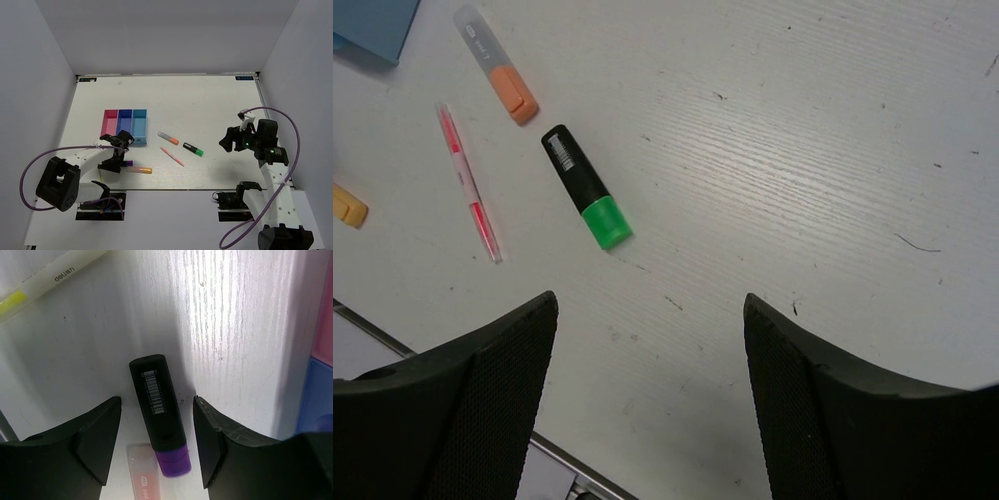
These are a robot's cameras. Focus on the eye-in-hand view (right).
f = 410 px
Input: is the black-and-green highlighter @ (587,187) left of the jaws
Reply YES or NO.
Output: YES
Input: What is the separation between the fingertips and the grey-and-orange marker @ (497,65)? (Unit: cm) Round it.
Output: 28 cm
Input: In gripper-forward terms, how far away is the pink pen @ (469,179) from the tips? (Unit: cm) Round it.
Output: 19 cm
